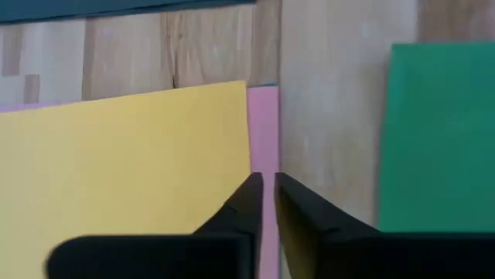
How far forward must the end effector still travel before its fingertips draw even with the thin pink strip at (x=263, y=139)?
0.043 m.
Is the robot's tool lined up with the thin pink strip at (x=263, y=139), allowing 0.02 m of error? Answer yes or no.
Yes.
